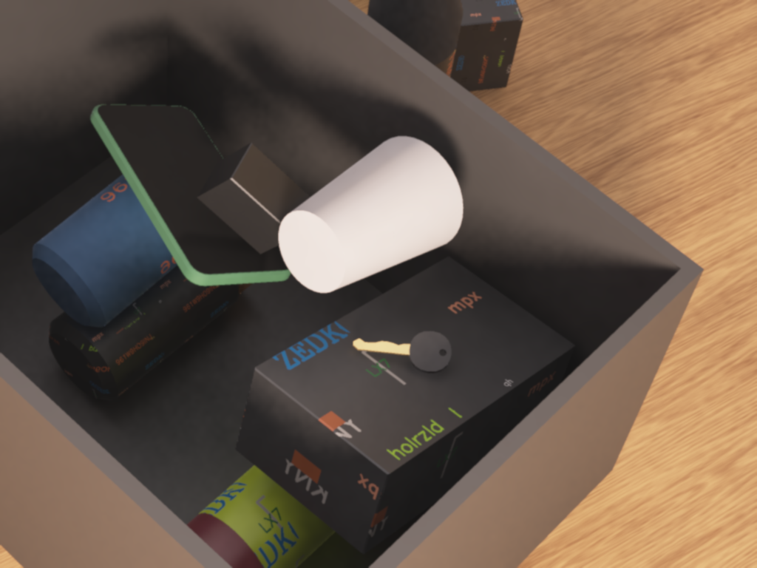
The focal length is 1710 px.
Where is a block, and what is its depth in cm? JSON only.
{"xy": [252, 196], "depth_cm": 91.0}
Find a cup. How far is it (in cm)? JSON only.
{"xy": [372, 216], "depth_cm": 89.4}
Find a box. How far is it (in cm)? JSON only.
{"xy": [395, 414], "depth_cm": 90.2}
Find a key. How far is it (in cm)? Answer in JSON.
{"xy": [416, 350], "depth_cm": 93.4}
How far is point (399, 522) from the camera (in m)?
0.920
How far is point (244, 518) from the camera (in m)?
0.952
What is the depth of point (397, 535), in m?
1.022
